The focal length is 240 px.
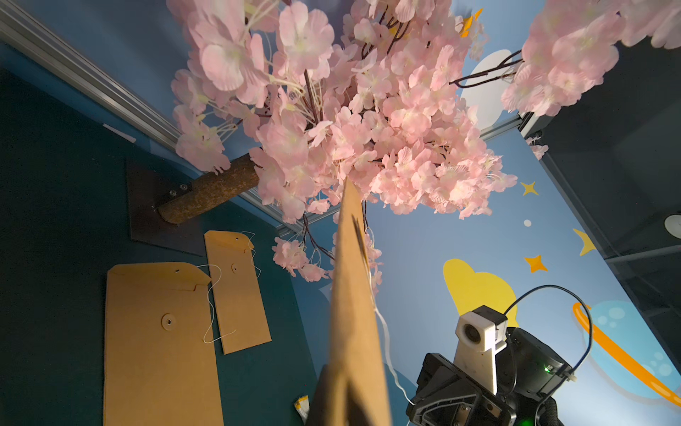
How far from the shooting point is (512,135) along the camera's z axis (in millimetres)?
816

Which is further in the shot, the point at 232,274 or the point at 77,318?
the point at 232,274

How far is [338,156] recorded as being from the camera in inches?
11.48

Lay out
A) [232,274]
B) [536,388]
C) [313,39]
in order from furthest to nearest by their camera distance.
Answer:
1. [232,274]
2. [536,388]
3. [313,39]

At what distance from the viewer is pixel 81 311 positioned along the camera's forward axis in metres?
0.263

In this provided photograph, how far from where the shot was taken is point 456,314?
2.480 ft

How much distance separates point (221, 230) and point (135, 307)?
0.749ft

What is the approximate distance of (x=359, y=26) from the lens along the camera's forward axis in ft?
0.929

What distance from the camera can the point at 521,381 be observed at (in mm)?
290

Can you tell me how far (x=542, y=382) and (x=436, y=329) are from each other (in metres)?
0.504

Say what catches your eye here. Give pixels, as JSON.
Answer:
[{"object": "bag", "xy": [350, 313]}]

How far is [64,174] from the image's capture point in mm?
295

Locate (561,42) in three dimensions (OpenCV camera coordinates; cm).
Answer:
(20.0, -15.7, 21.2)

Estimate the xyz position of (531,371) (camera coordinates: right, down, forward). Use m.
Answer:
(0.239, 0.159, 0.290)

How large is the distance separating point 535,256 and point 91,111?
3.526ft

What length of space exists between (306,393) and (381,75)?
0.727 meters

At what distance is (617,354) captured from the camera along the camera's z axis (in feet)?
2.105

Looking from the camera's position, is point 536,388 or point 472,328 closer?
point 472,328
